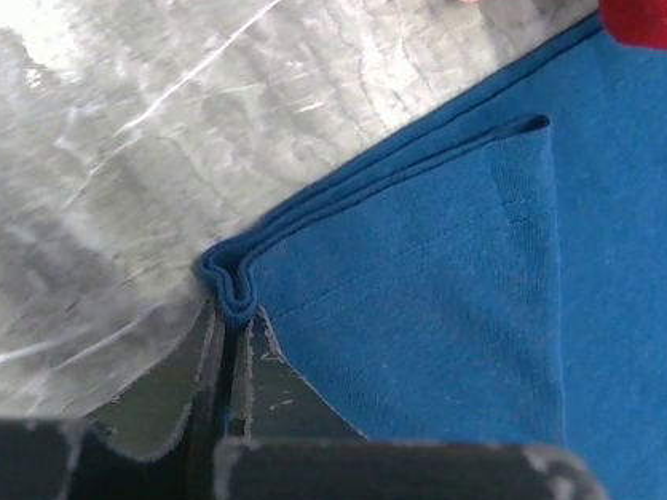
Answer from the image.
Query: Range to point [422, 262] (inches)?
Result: Approx. 7 in.
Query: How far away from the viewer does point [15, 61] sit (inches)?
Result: Approx. 5 in.
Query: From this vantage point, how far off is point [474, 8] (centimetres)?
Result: Approx. 18 cm.
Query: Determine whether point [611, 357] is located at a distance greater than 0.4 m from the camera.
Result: No.
